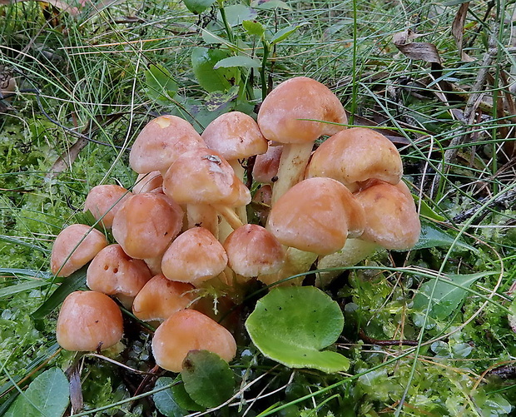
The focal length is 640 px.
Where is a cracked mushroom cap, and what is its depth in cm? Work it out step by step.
Location: (356, 158)
Opposite edges: (311, 158), (400, 158)
Apparent span = 400 − 311 = 89 px
True span ≈ 3.7 cm
Depth = focal length × true span / apparent span = 640 × 3.7 / 89 = 26.6 cm
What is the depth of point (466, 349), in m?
0.274
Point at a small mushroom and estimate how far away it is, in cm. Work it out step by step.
Location: (296, 125)
Opposite edges: (273, 205), (311, 78)
Apparent span = √((311 − 273)² + (205 − 78)²) = 133 px
True span ≈ 5.7 cm
Depth = focal length × true span / apparent span = 640 × 5.7 / 133 = 27.4 cm
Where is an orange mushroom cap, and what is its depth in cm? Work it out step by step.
Location: (316, 216)
Opposite edges: (268, 223), (363, 210)
Apparent span = √((363 − 268)² + (223 − 210)²) = 96 px
True span ≈ 3.7 cm
Depth = focal length × true span / apparent span = 640 × 3.7 / 96 = 24.7 cm
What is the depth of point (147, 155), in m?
0.278
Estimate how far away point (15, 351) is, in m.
0.293
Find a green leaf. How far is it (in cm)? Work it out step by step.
Location: (298, 328)
Opposite edges: (255, 307), (349, 361)
Apparent span = √((349 − 255)² + (361 − 307)²) = 108 px
True span ≈ 4.4 cm
Depth = focal length × true span / apparent span = 640 × 4.4 / 108 = 26.1 cm
